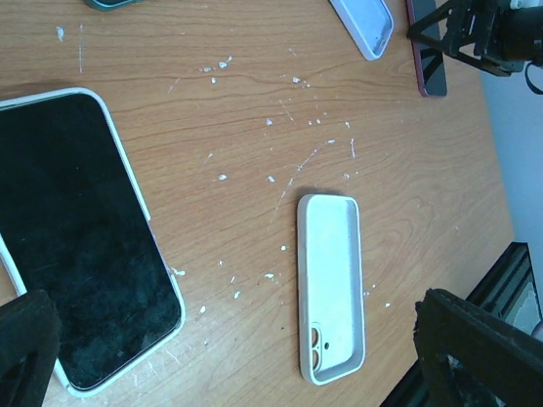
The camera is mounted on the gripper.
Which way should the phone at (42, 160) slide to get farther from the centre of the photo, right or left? Left.
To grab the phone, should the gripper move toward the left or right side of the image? Left.
